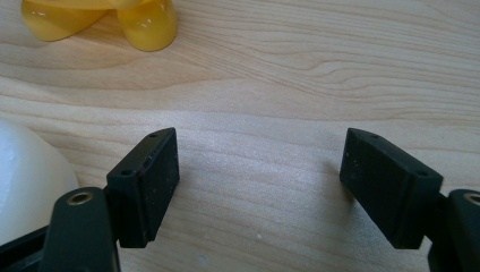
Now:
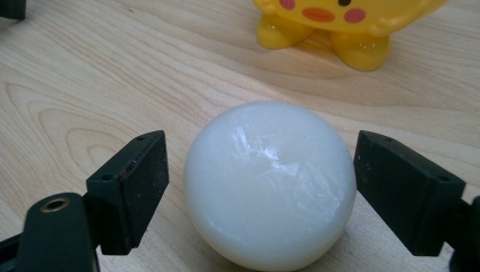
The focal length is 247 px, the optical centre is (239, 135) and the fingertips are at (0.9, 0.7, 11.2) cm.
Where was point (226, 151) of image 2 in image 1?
out of view
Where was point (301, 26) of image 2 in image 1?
[72, 10]
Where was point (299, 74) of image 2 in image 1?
[78, 66]
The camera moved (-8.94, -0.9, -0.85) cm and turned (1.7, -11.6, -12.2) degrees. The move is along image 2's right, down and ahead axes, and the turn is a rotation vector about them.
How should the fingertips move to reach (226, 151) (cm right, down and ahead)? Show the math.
In image 1: out of view, so can't triangulate
Estimated depth ≈ 9.3 cm
Right of the camera = (x - centre x) * depth / focal length = (226 - 239) * 9.3 / 247 = -0.5 cm
Down from the camera = (y - centre y) * depth / focal length = (151 - 135) * 9.3 / 247 = 0.6 cm
From the fingertips = (right, down, depth) - fingertips = (-0.5, 0.6, 9.3) - (0.9, 0.7, 11.2) = (-1.4, -0.1, -1.9) cm
Would the fingertips close on that exact spot? yes
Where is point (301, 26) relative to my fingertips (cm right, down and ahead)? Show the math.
In image 1: (72, 10)
Lens distortion: small
With the camera's turn undone = (72, 10) rotated by (-1.7, 11.6, 12.2) degrees = (163, 6)
Shift in x = 163 - 301 = -138 px
Pixels from centre = 163 - 239 = -76 px
Depth = (focal length * move right - pixels from centre * move ahead) / shift = (247 * (-8.94) - (-76) * (-0.85)) / (-138) = (-2208.18 - 64.6) / (-138) = -2272.78 / (-138) = 16.5 cm
Right of the camera = (x - centre x) * depth / focal length = (301 - 239) * 16.5 / 247 = 4.1 cm
Down from the camera = (y - centre y) * depth / focal length = (26 - 135) * 16.5 / 247 = -7.3 cm
From the fingertips = (right, down, depth) - fingertips = (4.1, -7.3, 16.5) - (0.9, 0.7, 11.2) = (3.2, -8.0, 5.3) cm
Would the fingertips close on that exact spot? no
